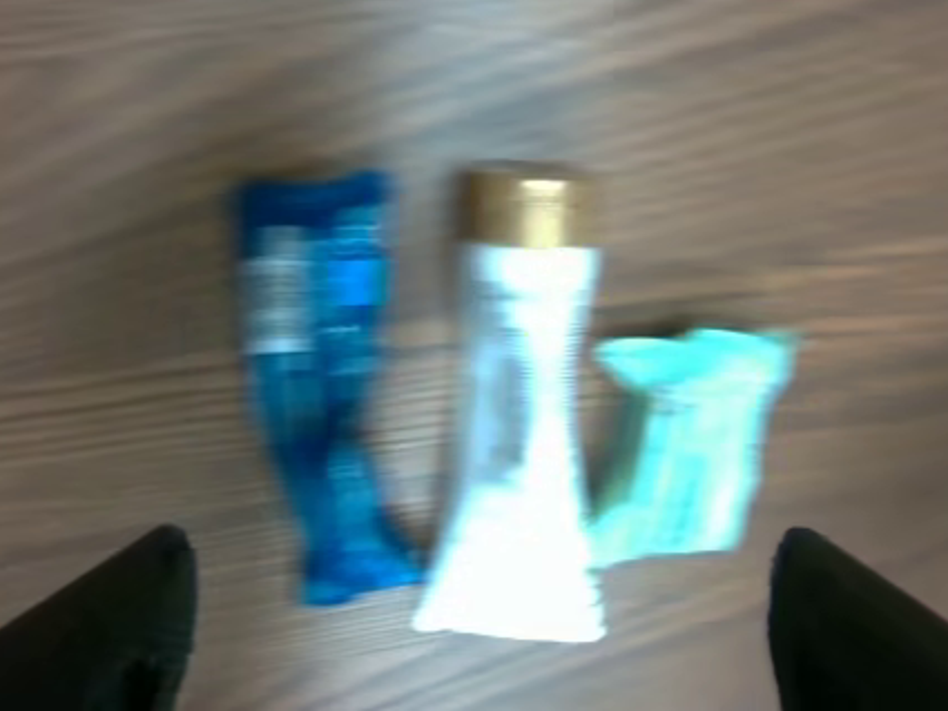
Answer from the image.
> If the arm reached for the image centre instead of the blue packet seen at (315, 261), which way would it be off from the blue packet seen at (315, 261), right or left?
right
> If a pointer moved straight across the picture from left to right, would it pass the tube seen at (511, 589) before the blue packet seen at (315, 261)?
no
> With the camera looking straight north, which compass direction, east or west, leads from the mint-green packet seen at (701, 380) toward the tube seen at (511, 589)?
west
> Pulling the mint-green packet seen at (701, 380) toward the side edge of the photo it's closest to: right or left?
right
